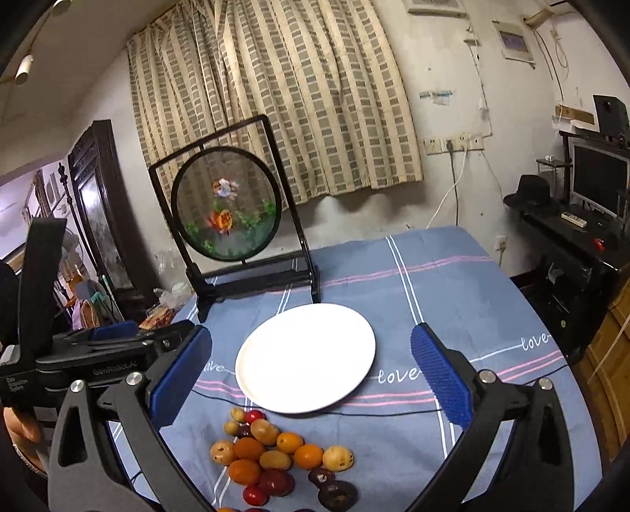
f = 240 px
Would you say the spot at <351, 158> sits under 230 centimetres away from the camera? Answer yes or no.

yes

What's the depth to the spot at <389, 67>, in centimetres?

Approximately 75.0 centimetres.

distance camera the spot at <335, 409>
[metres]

Around 0.313 metres.

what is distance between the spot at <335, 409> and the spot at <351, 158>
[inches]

Somewhere around 38.9 inches.

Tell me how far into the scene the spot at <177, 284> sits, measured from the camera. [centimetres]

143.1 centimetres from the camera.

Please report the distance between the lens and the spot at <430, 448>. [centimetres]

Estimated at 20.8 centimetres.

